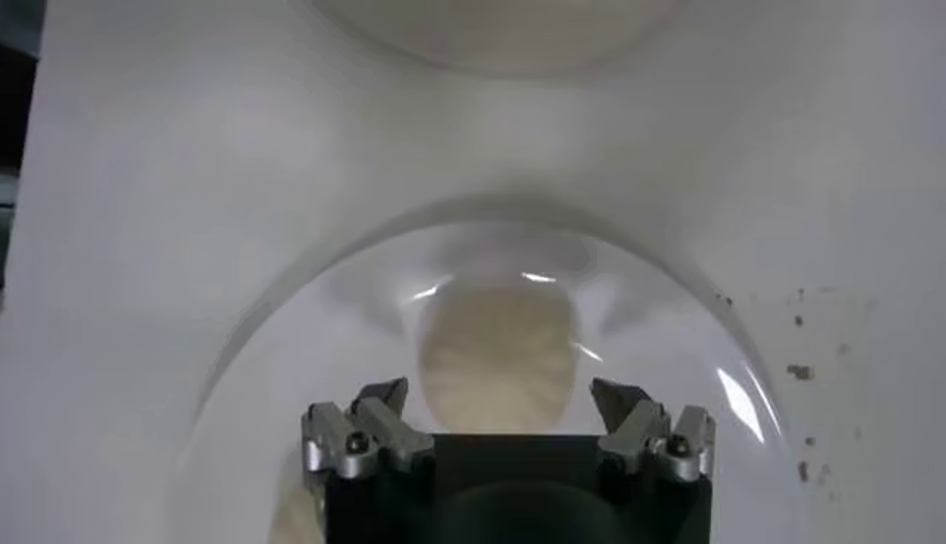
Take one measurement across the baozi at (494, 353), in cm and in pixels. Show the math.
Actual size: about 8.9 cm
Edge pixels: (419, 353), (581, 353)
Size in pixels = 581 - 419 = 162 px
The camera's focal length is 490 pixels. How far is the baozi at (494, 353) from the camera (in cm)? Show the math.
Distance = focal length * actual size / size in pixels = 490 * 8.9 / 162 = 26.9 cm
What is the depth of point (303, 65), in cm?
28.1
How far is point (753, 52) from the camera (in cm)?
31.1
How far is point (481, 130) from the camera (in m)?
0.285
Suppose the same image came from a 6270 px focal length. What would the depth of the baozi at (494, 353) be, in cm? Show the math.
Distance = focal length * actual size / size in pixels = 6270 * 8.9 / 162 = 344.5 cm
